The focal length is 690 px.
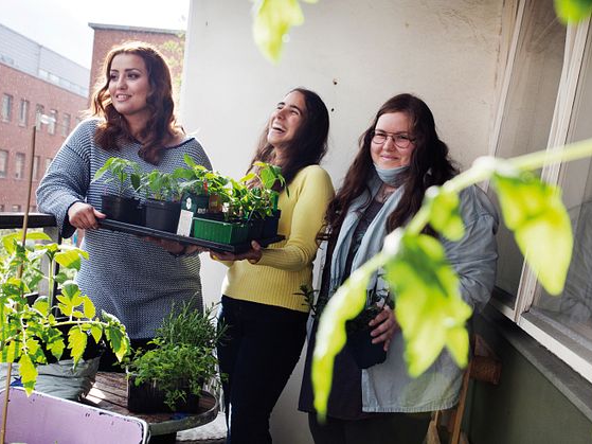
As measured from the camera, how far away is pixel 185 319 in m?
2.03

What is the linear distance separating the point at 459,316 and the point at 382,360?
1.84 meters

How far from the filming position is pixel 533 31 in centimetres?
290

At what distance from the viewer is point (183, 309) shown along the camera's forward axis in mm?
2127

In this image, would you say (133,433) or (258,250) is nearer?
(133,433)

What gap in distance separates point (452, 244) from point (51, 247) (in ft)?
4.18

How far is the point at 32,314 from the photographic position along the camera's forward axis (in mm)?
1189

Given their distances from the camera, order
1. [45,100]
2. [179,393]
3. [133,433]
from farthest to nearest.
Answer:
[45,100] > [179,393] > [133,433]

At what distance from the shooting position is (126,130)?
239 cm

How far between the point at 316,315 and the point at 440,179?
1.88 ft

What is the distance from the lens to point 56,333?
121 cm

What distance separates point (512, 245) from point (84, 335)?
1976mm

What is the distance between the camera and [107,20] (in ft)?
37.0

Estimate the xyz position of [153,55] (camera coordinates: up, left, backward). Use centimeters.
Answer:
(58, 50, -241)

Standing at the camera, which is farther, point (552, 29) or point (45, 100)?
point (45, 100)

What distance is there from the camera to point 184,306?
225cm

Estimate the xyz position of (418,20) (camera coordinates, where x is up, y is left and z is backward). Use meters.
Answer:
(0.94, -0.57, -3.24)

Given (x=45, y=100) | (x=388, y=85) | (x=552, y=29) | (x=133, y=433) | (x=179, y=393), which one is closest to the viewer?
(x=133, y=433)

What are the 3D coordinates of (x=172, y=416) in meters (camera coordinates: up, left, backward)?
(-0.52, 0.33, -1.85)

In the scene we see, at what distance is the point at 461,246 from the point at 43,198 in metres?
1.35

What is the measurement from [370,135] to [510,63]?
3.46 ft

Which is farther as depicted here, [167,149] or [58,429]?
[167,149]

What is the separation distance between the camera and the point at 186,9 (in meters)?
3.49
